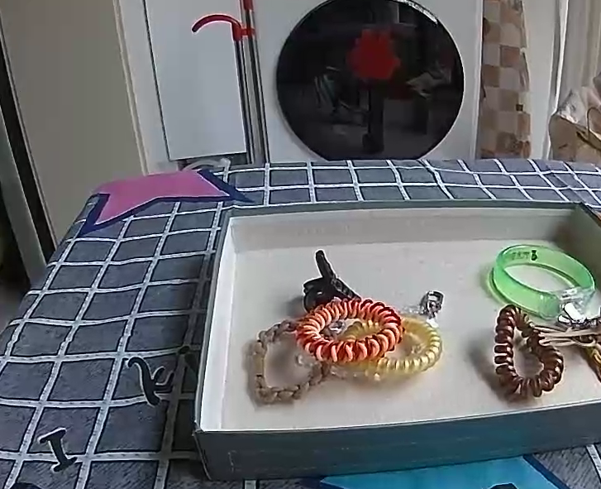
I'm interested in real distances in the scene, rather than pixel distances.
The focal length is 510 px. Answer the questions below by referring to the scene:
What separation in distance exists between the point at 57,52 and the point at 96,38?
8.8cm

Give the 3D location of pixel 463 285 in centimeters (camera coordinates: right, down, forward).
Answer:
(11.1, 2.5, 33.5)

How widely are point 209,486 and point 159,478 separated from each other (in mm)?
24

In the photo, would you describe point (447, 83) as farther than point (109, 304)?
Yes

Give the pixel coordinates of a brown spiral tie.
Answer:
[526,353]

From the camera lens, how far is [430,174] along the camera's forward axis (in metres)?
0.511

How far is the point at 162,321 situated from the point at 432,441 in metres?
0.191

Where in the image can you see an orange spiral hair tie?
[349,328]

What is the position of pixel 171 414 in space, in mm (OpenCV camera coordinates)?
(-66, 86, 247)

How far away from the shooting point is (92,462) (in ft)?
0.730

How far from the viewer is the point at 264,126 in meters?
1.308

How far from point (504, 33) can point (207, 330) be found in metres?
1.387

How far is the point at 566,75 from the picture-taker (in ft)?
3.866

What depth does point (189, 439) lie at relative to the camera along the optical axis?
0.231 metres

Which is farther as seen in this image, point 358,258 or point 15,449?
point 358,258

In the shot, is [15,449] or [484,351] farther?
[484,351]

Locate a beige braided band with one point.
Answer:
(278,366)

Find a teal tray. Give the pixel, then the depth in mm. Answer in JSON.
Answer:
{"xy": [465, 431], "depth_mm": 198}

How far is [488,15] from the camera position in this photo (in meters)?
1.271

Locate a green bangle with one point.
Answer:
[540,275]

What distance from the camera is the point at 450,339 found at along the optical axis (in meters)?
0.287

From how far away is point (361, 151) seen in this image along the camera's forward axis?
137.9 cm
